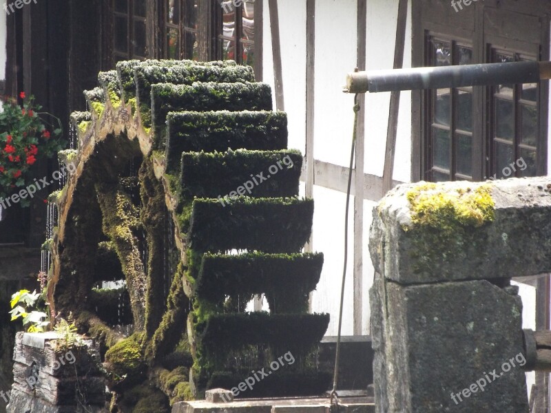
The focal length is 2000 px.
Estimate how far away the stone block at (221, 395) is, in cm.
836.7
